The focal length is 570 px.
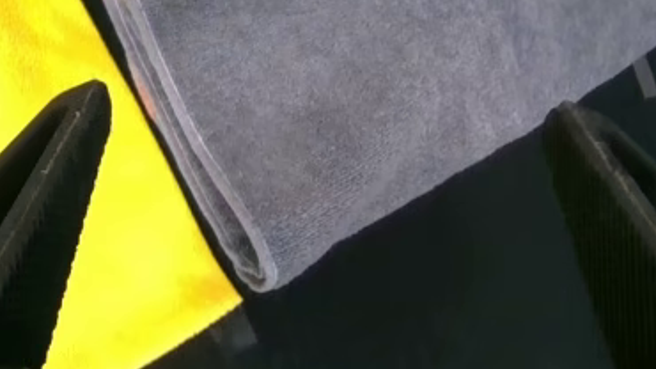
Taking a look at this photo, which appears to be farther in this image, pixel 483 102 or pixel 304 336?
pixel 483 102

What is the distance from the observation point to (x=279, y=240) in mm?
270

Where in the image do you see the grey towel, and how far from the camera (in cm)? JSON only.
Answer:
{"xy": [399, 43], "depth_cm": 30.7}

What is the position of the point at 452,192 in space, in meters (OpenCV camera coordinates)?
(0.069, 0.004, 0.332)

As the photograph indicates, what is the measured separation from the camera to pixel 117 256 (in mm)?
249

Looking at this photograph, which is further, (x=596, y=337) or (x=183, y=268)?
(x=596, y=337)

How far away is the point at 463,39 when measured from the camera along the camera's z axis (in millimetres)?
325

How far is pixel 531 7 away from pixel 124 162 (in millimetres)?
249

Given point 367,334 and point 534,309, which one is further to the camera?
point 534,309

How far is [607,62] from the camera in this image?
0.371 metres

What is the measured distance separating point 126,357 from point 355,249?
4.93 inches

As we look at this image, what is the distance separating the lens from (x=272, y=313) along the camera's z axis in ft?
0.937

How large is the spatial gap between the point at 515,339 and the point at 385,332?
3.41 inches

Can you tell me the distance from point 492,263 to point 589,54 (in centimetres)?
14.3

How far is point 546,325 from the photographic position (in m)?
0.359

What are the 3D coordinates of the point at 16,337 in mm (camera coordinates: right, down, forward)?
(-45, 22, 78)

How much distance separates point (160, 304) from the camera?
10.14 inches

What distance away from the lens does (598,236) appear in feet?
0.346
